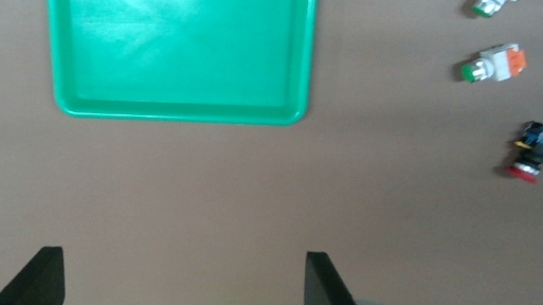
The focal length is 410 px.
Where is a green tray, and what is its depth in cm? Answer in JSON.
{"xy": [182, 15], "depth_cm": 53.8}
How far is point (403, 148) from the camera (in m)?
0.574
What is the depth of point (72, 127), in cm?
59.0
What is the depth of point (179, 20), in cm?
54.1
